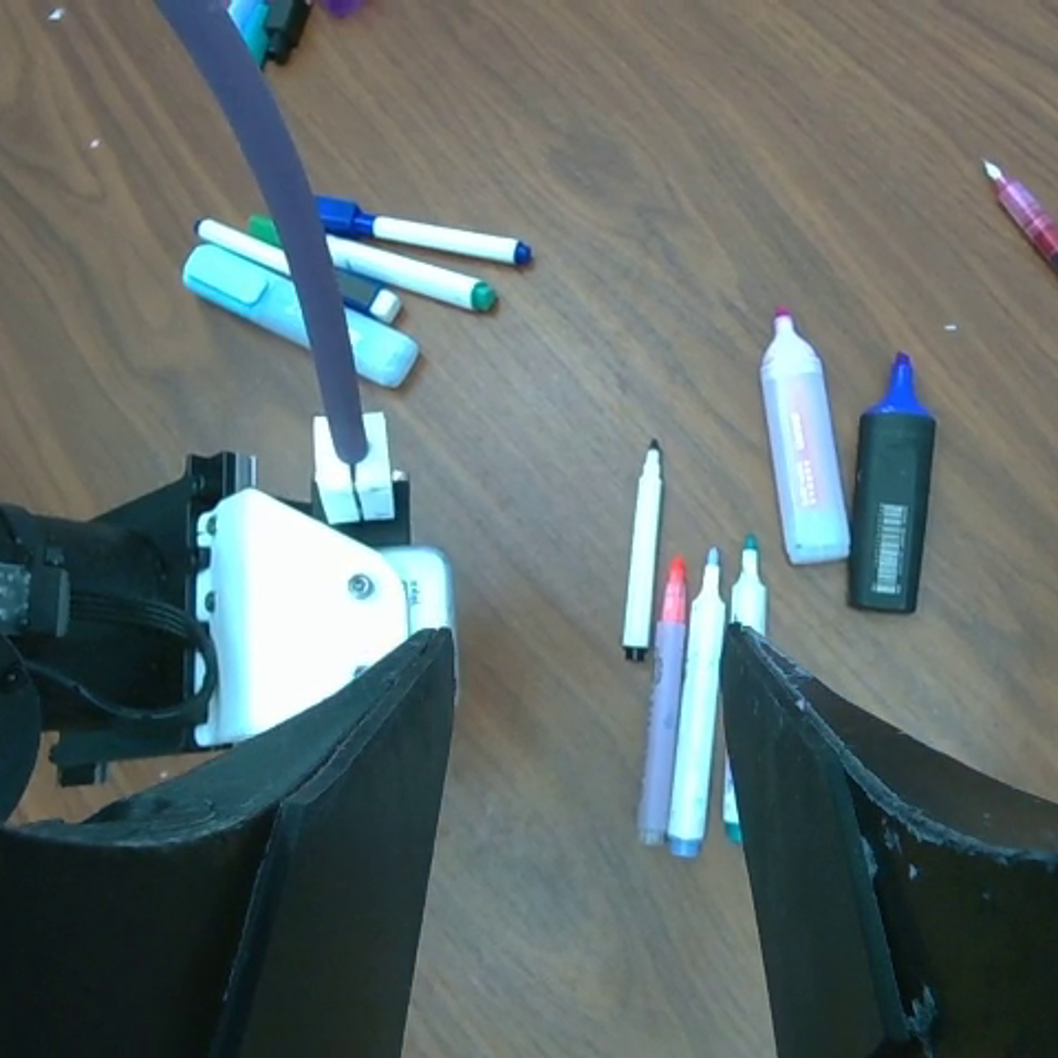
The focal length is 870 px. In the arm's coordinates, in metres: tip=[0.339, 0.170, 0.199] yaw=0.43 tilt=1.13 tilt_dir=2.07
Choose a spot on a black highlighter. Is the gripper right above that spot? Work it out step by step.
Black highlighter: pixel (891, 499)
Going straight down, the gripper lands at: (658, 710)
Offset right in the image ~ 0.087 m
Offset up in the image ~ 0.075 m
Image right, in the arm's axes = (cos(yaw), sin(yaw)) = (cos(0.43), sin(0.43)) = (0.909, 0.417)
Image up, in the arm's axes = (-sin(yaw), cos(yaw)) = (-0.417, 0.909)
Move = offset right * image right + offset up * image up = 0.087 * (0.909, 0.417) + 0.075 * (-0.417, 0.909) = (0.048, 0.104) m
New position = tip + move = (0.339, 0.170) + (0.048, 0.104) = (0.387, 0.274) m
Length of the move = sqrt(0.048**2 + 0.104**2) = 0.115 m
Lined up (within 0.02 m)? 0.115 >= 0.02, so no
